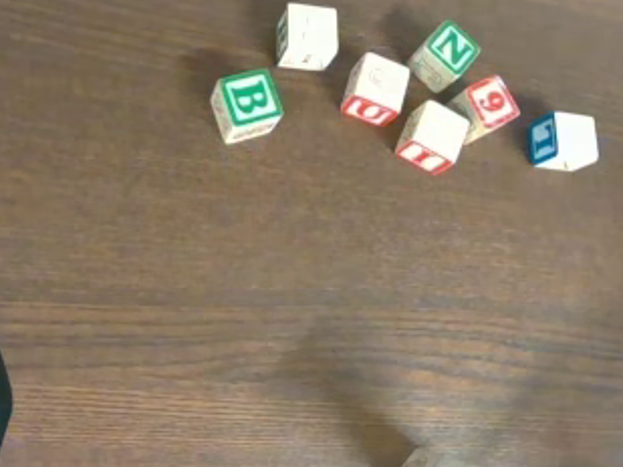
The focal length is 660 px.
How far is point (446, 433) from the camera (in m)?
0.370
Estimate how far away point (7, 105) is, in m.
0.351
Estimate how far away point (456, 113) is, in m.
0.424
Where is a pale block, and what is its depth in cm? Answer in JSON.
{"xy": [380, 75], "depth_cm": 39.4}
